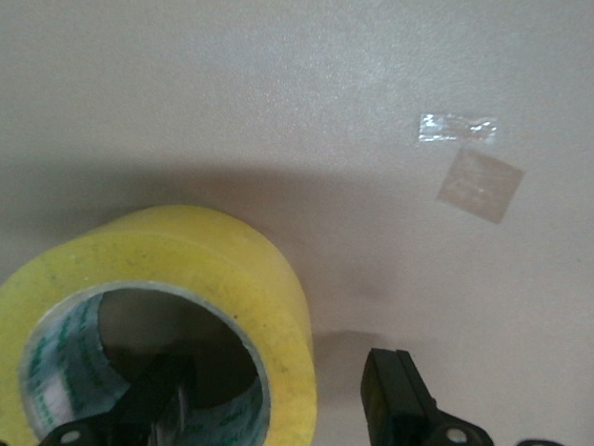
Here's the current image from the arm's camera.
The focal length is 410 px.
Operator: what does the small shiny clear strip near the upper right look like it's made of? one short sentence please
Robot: it looks like clear plastic.
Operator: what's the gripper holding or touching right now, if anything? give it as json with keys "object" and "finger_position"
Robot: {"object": "yellow roll of tape", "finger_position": "one finger inside the ring, the other outside it"}
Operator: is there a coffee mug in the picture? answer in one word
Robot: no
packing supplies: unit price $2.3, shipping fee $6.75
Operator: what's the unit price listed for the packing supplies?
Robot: $2.3 per unit
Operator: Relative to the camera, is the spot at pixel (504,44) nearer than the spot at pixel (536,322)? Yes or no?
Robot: Yes
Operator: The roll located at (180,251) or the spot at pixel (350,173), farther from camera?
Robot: The spot at pixel (350,173)
